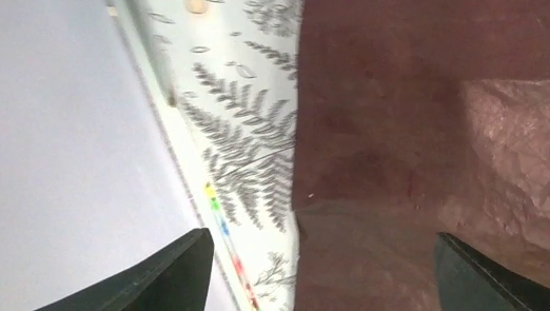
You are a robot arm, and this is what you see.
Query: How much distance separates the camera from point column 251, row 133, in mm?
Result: roughly 214 millimetres
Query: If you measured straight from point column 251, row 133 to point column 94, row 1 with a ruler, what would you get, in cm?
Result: roughly 9.5 centimetres
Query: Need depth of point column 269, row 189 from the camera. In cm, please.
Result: roughly 22.6 centimetres
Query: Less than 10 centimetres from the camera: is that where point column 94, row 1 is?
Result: no
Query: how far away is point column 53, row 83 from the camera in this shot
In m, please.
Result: roughly 0.223 metres
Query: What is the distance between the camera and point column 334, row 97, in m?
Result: roughly 0.186 metres
